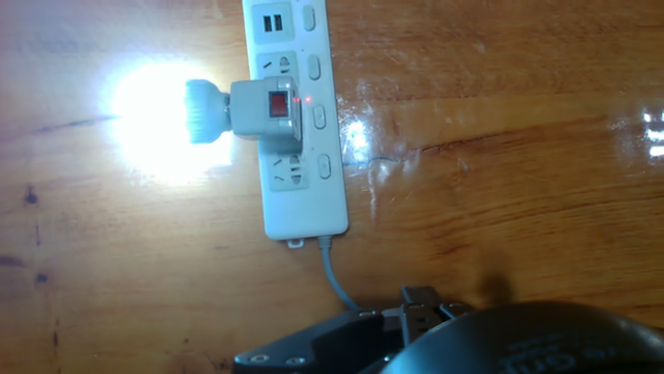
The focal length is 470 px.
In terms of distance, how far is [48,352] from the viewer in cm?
42.2

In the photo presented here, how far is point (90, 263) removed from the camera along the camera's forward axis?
1.396ft

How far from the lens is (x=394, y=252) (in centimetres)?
41.9

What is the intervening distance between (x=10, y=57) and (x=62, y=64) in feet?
0.168

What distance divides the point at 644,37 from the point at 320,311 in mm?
382

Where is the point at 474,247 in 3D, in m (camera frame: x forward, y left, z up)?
(0.418, -0.121, -0.052)

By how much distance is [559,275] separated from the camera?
41.5 centimetres

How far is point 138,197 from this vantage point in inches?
16.83

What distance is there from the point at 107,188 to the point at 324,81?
0.220 meters

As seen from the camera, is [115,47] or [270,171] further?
[115,47]

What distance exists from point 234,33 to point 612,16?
0.343 metres

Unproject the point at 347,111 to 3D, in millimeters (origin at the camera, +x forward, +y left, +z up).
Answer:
(427, -8, 70)

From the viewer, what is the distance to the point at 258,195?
425 millimetres

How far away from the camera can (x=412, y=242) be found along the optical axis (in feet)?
1.377

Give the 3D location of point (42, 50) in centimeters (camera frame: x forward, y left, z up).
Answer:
(43.6, 27.5, 12.8)

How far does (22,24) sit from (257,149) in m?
0.251

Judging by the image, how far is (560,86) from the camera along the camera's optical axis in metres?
0.423

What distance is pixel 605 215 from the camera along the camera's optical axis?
0.417 meters

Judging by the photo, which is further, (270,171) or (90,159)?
(90,159)

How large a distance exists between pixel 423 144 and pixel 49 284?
0.361 meters

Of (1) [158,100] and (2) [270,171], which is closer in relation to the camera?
(2) [270,171]
